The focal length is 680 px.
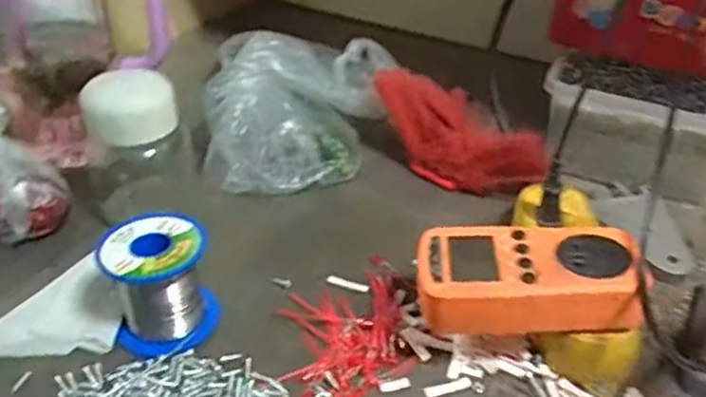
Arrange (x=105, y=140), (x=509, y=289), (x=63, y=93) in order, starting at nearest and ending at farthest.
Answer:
(x=509, y=289), (x=105, y=140), (x=63, y=93)

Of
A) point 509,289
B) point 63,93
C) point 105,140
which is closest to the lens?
point 509,289

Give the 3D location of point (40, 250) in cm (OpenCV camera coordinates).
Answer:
(-23.3, 3.9, 50.8)

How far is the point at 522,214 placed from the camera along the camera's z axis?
1.672 feet

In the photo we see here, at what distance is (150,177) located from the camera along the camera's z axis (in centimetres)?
52.9

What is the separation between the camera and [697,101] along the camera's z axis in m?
0.59

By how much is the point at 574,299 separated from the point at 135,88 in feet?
0.99

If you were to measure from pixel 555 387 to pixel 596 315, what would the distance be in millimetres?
53

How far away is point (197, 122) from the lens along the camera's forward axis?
63.0 cm

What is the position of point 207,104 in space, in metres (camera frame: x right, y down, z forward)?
(-0.121, -0.078, 0.567)

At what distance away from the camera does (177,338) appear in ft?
1.36

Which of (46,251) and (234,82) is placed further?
(234,82)

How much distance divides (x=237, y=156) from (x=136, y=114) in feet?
0.36

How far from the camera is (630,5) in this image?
1.914ft

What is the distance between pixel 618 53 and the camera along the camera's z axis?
61.0cm

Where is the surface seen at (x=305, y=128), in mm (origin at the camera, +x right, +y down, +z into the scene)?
(-40, -59, 572)

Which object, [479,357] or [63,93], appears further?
[63,93]

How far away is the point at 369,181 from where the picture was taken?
1.916 feet

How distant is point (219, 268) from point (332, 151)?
0.461 ft

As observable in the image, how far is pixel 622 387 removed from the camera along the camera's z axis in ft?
1.30

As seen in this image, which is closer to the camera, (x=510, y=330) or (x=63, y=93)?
(x=510, y=330)

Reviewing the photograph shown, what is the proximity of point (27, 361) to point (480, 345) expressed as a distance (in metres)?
0.27

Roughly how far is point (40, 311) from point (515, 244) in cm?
30.0
